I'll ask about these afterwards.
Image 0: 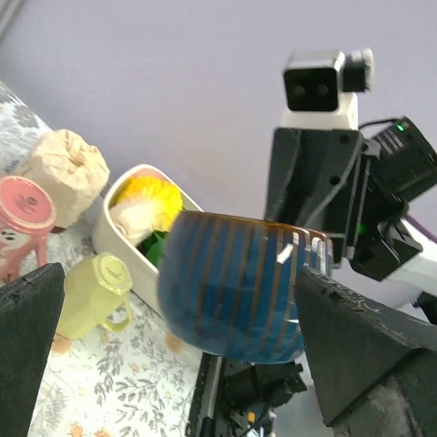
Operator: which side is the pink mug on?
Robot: left
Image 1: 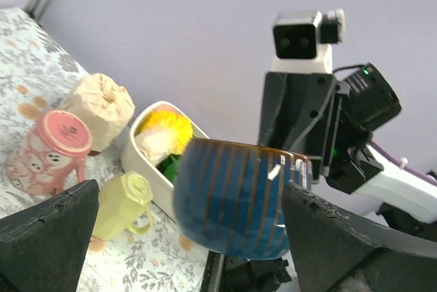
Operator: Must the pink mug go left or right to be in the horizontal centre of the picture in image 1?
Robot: right
